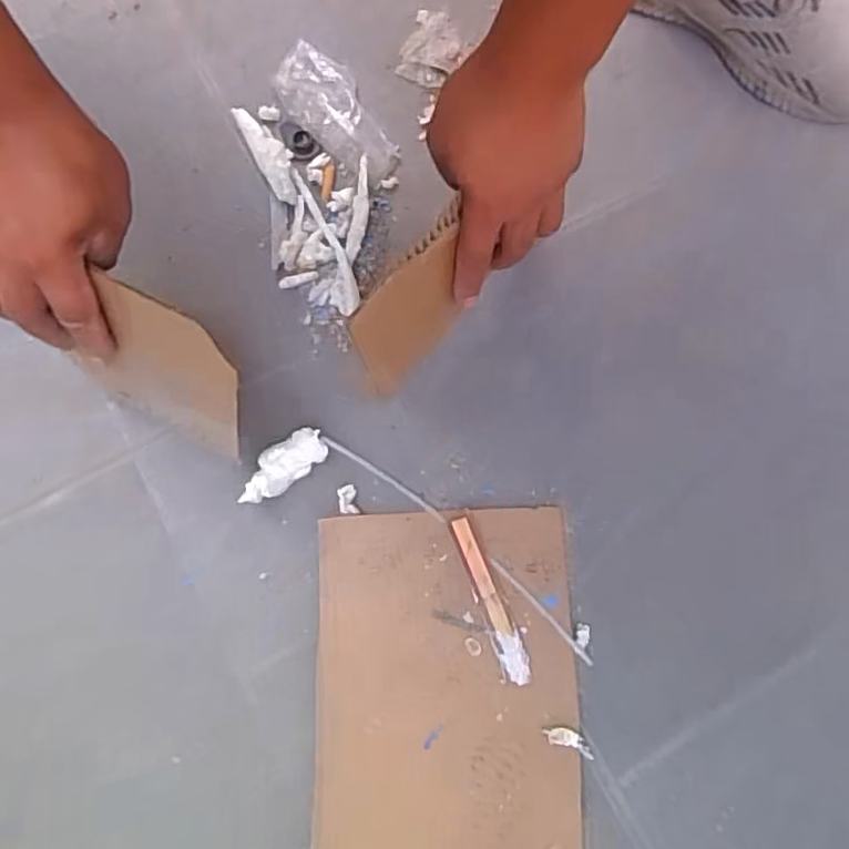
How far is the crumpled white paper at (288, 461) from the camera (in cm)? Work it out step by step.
Edge pixels: (237, 502), (322, 439)
True size ≈ 8.3 cm
Apparent size = sqrt((322 - 237)^2 + (502 - 439)^2) = 106 px
Focal length ≈ 670 px
Distance = focal length * true size / apparent size = 670 * 8.3 / 106 = 52.5 cm
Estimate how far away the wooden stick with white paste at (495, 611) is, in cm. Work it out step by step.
Edge pixels: (460, 515), (523, 685)
True size ≈ 13.8 cm
Apparent size = sqrt((523 - 460)^2 + (685 - 515)^2) = 181 px
Distance = focal length * true size / apparent size = 670 * 13.8 / 181 = 51.1 cm
